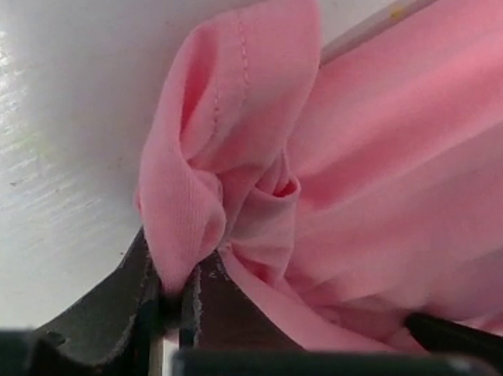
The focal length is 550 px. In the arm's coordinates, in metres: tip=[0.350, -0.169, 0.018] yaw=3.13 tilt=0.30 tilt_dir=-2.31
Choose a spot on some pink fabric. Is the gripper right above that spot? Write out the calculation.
Pink fabric: at (458, 171)
Going straight down, the gripper lands at: (178, 218)
Gap right in the image: about 0.081 m
Gap up in the image: about 0.011 m
Image right, in the arm's axes = (cos(yaw), sin(yaw)) = (cos(3.13), sin(3.13)) = (-1.000, 0.012)
Image up, in the arm's axes = (-sin(yaw), cos(yaw)) = (-0.012, -1.000)
Move = gap right * image right + gap up * image up = 0.081 * (-1.000, 0.012) + 0.011 * (-0.012, -1.000) = (-0.081, -0.010) m
Target = tip + move = (0.350, -0.169) + (-0.081, -0.010) = (0.269, -0.179) m
Distance to move = sqrt((-0.081)^2 + (-0.010)^2) = 0.082 m
Lined up (within 0.02 m)? 0.082 >= 0.02, so no
